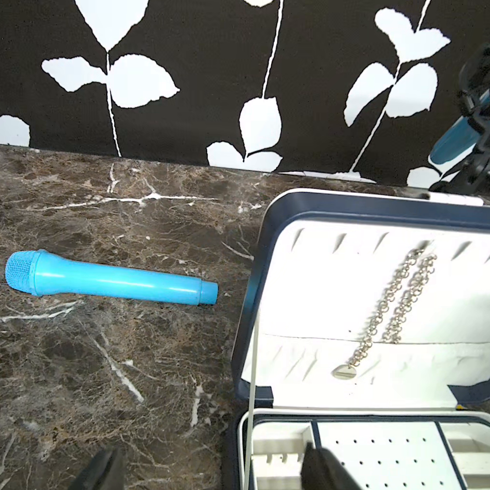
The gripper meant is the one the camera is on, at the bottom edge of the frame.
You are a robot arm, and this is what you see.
After a 10in push forward along its pointing axis, is the end effector still shy of the raised lid @ (459, 221)? Write 1 for yes and 0 for no.
0

Please estimate how far the stand @ (482, 148) lies ahead of the gripper tips along its pointing axis. Answer in inches.
About 9.5in along the axis.

How do I reposition the tool tip sideways and up or down so it's aimed at the raised lid @ (459, 221) in inches?
Correction is 5.6in to the right and 1.2in up.

how far to strafe and how far to raise or lower to aim at the stand @ (482, 148)
Answer in inches.
Shift 9.4in to the right and 2.1in up.

